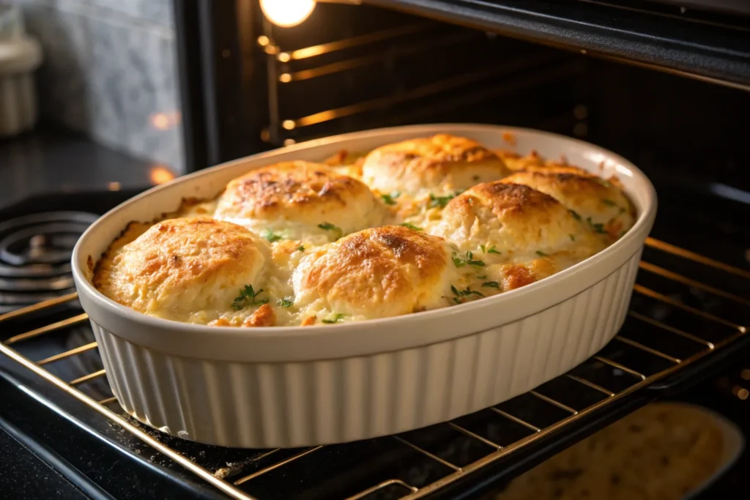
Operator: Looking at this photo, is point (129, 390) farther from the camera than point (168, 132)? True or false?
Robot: false
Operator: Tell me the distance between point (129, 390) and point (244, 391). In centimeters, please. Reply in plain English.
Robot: I get 7.0 cm.
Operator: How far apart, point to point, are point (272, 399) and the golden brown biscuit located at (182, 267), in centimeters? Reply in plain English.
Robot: About 8.8 cm apart.
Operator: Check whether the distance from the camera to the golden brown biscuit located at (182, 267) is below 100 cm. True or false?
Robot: true
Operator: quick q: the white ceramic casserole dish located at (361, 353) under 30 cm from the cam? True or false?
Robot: false
